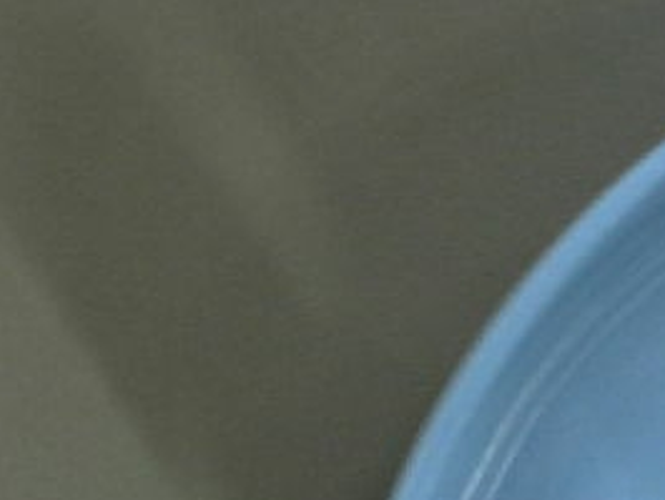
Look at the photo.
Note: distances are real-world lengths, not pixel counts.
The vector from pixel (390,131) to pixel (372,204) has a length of 0.4 in.
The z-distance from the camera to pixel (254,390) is 6.2 in.
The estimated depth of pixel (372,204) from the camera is 6.2 in.
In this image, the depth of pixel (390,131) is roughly 6.1 in.
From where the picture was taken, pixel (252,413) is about 6.3 in away.
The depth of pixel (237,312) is 6.1 in.
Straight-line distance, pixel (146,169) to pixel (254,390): 1.3 in.
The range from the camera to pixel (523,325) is 6.2 in.
